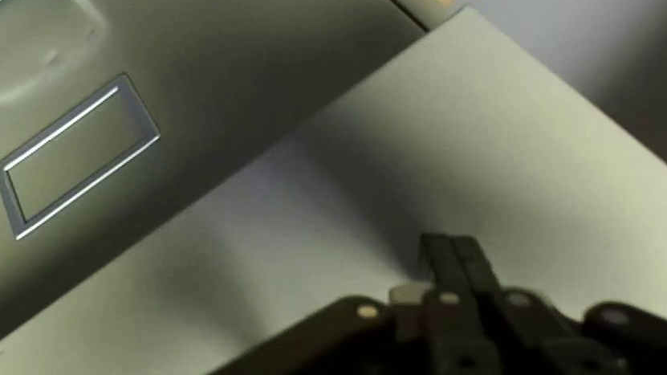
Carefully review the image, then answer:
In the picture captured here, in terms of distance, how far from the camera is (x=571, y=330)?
11.7cm

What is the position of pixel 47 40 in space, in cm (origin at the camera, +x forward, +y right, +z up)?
(36.0, -17.2, 8.8)

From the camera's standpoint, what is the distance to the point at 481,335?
0.107 metres

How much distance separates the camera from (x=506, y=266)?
0.193 meters

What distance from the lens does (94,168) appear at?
0.317 m

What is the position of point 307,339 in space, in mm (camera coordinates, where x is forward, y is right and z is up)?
(108, -5, -28)

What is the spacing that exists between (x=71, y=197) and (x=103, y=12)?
0.389ft

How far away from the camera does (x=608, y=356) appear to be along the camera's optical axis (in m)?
0.098

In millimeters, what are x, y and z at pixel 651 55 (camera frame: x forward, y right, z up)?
(758, 401, 167)

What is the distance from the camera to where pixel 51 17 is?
36.6cm

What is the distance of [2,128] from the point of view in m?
0.345

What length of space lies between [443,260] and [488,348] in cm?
4.8

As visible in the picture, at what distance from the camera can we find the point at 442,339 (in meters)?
0.102

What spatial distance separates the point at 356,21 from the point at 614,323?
0.234 metres

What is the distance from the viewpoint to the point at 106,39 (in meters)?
0.350
